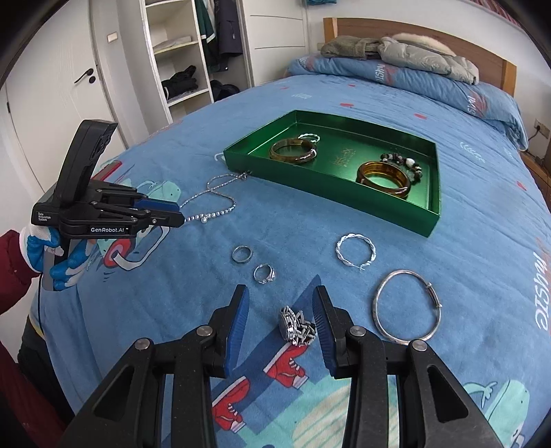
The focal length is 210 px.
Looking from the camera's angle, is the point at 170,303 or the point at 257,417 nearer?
the point at 257,417

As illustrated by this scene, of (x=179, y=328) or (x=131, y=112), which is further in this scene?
(x=131, y=112)

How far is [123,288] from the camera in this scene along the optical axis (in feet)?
0.68

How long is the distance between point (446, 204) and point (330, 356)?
0.28 metres

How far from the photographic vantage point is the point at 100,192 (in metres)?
0.17

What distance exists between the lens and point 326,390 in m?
0.12

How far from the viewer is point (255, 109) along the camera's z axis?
0.56m

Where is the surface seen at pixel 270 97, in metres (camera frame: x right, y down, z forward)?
(-0.038, -0.498, 0.650)

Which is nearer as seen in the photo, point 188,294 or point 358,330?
point 358,330

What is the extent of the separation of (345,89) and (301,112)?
0.51 m

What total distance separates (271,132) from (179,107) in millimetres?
1618

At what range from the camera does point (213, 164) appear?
342 mm

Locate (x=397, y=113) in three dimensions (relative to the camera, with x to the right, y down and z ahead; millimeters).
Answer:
(351, -365, 489)

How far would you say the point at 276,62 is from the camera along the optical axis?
1.28 m

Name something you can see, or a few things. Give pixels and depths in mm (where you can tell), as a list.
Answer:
- chunky silver ring [297,327]
- green tray [330,192]: 240 mm
- twisted hoop [354,248]
- bead bracelet [401,161]
- silver bangle [406,306]
- folded duvet [413,79]: 730 mm

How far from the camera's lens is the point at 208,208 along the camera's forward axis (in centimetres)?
26.8

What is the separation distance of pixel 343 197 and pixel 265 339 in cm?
17.1

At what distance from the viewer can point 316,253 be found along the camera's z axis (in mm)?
201
